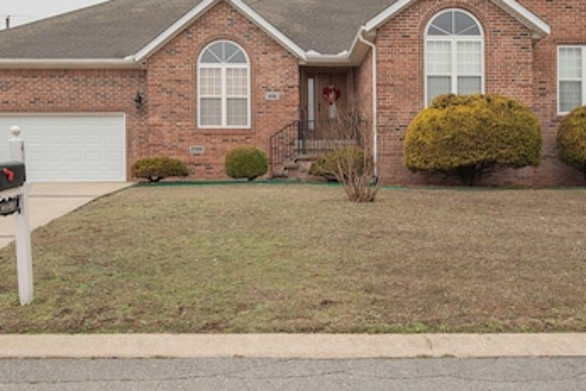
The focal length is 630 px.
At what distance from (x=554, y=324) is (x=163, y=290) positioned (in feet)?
10.9

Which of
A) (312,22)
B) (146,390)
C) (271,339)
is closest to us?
(146,390)

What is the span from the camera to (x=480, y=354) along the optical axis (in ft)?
14.5

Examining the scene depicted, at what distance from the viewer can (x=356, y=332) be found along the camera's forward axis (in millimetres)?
4838

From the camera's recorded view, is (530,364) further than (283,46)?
No

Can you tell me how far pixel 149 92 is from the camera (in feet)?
55.7

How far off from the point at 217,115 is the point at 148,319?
12485 mm

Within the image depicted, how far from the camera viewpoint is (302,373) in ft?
13.6

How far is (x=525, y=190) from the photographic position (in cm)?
1374

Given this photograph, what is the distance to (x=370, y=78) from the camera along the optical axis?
15.7 metres

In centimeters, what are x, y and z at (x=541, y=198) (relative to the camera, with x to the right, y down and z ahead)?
(465, 5, 1187)

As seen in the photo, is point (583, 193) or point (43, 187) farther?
point (43, 187)

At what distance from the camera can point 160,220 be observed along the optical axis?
928 cm

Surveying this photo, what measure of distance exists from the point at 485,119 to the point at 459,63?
2.16 metres

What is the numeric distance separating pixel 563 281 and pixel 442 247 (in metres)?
1.60

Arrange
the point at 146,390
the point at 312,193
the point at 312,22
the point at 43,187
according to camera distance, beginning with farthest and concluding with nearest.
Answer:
the point at 312,22 > the point at 43,187 > the point at 312,193 > the point at 146,390

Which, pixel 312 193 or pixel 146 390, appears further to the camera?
pixel 312 193

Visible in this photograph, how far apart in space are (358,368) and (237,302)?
5.24 ft

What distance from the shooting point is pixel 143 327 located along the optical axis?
16.2 ft

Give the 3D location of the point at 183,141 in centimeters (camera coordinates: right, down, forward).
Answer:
(-295, -148, 1706)

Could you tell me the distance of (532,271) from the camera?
21.2ft

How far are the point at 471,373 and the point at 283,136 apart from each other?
1338cm

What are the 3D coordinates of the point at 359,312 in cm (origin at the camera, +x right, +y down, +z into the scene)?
(54, 94, 526)
